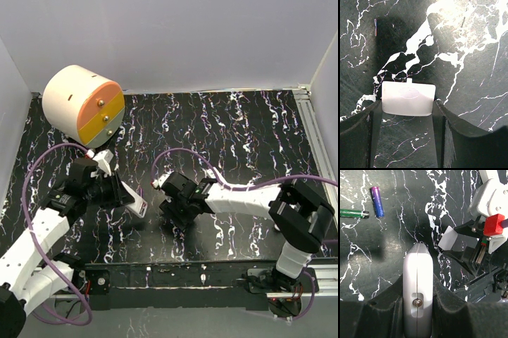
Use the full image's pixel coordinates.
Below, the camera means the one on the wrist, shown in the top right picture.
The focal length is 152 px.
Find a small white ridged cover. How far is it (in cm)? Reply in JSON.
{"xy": [408, 99], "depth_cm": 14.2}
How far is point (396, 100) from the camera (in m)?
0.143
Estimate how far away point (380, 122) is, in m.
0.142
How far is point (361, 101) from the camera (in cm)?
15.1
